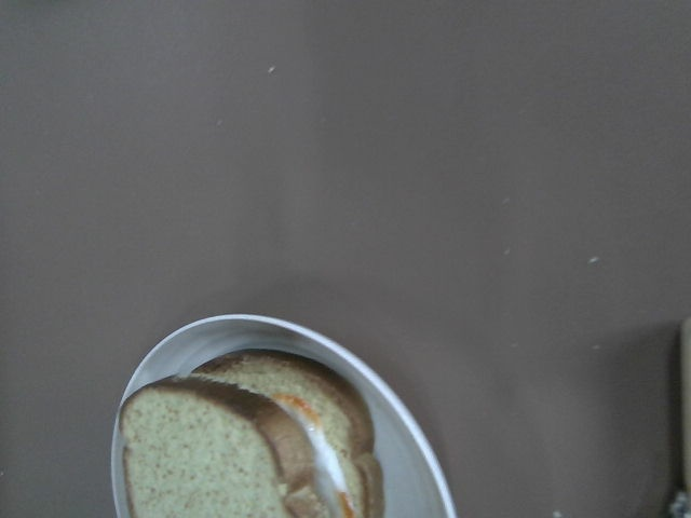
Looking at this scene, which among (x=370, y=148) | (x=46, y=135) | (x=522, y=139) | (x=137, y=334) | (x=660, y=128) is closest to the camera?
(x=660, y=128)

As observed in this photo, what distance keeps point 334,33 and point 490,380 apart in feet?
0.563

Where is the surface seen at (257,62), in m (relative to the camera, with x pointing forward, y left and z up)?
(0.252, 0.045, 0.099)

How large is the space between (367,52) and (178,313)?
0.578ft

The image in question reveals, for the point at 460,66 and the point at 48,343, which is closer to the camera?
the point at 460,66

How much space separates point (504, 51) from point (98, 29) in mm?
241

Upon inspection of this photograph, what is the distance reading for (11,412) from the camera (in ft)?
1.230

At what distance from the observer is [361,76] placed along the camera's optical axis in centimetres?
22.8

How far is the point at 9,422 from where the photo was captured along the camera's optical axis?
378 millimetres

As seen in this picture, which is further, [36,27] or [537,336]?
[36,27]

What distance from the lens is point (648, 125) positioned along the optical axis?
18.1 cm

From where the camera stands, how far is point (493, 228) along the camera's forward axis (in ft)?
0.683

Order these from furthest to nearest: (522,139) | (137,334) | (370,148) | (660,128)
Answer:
1. (137,334)
2. (370,148)
3. (522,139)
4. (660,128)

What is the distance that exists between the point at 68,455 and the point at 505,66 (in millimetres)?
368

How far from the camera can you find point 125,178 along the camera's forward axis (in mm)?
299

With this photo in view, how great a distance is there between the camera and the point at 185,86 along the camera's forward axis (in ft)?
0.898

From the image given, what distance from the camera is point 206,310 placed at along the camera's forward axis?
279mm

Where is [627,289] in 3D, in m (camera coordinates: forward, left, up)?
(0.187, -0.105, -0.012)

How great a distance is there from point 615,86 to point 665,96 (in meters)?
0.017

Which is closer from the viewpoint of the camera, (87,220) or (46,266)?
(87,220)

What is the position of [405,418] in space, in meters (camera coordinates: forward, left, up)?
(0.221, -0.026, -0.071)

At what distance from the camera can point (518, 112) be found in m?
0.200

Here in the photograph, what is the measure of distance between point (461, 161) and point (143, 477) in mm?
208
